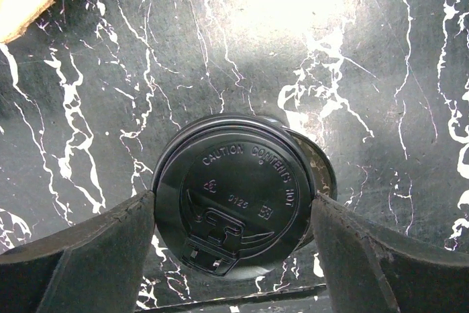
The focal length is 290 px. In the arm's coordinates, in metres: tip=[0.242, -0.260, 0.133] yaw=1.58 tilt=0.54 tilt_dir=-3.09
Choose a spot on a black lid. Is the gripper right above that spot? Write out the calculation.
Black lid: pixel (233, 187)
Where the gripper would land: (233, 198)
Gap right in the picture ≈ 0.000 m
Gap up in the picture ≈ 0.011 m
Picture right, in the arm's axes = (cos(yaw), sin(yaw)) = (cos(1.58), sin(1.58)) = (-0.009, 1.000)
Picture up, in the arm's axes = (-sin(yaw), cos(yaw)) = (-1.000, -0.009)
Move = gap right × picture right + gap up × picture up = 0.000 × (-0.009, 1.000) + 0.011 × (-1.000, -0.009) = (-0.011, 0.000) m
Target = tip + move = (0.242, -0.260) + (-0.011, 0.000) = (0.231, -0.260) m
Length of the move = √((-0.011)² + 0.000²) = 0.011 m
Lined up (within 0.02 m)? 0.011 < 0.02, so yes
